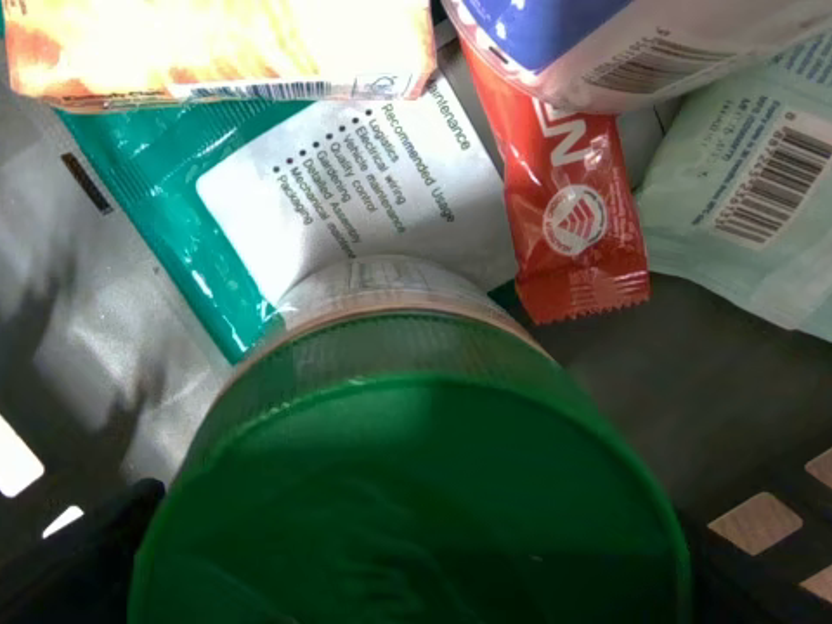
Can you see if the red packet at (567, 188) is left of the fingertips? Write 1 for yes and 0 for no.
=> 0
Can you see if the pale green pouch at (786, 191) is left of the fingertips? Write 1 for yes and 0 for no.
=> 0
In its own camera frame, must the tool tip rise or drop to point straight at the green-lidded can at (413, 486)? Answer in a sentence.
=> To be aimed dead at the green-lidded can at (413, 486), I should move in my camera view up.
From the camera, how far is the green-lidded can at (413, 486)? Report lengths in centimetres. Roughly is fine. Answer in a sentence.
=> From where the picture was taken, the green-lidded can at (413, 486) is about 6cm away.
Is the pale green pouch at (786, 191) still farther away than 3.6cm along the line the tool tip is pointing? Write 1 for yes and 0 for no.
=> 1
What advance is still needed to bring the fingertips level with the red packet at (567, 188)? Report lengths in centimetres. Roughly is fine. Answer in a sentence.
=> The approach depth from the fingertips to the red packet at (567, 188) is about 5cm.
